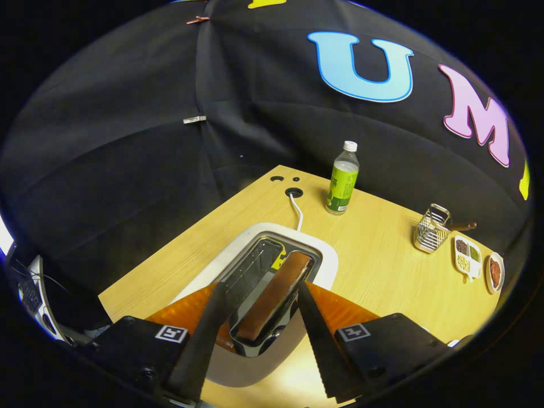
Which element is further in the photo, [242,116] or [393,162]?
[242,116]

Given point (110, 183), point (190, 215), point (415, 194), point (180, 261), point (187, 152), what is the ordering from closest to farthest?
1. point (180, 261)
2. point (110, 183)
3. point (415, 194)
4. point (187, 152)
5. point (190, 215)

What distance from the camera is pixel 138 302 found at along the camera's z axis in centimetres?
24.0

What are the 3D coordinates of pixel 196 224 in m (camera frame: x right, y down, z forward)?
(-0.195, 0.059, 0.455)

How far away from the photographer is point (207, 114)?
670 mm

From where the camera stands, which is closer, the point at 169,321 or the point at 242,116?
the point at 169,321

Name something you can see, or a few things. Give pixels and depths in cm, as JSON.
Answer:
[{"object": "toaster", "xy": [237, 266], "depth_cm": 17.2}]

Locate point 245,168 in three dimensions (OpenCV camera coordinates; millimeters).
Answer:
(-122, -194, 850)

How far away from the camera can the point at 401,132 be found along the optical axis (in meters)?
0.43

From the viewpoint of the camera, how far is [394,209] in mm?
510

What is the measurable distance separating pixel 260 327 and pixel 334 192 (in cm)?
41.4

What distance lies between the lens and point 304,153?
2.246 feet

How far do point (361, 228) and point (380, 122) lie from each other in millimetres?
383

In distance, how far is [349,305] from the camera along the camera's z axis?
0.09 meters

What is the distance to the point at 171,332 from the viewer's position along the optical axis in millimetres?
55

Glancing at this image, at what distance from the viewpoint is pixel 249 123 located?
2.323 feet

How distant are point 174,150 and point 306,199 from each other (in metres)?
0.53

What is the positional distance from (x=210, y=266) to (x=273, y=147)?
0.67 metres
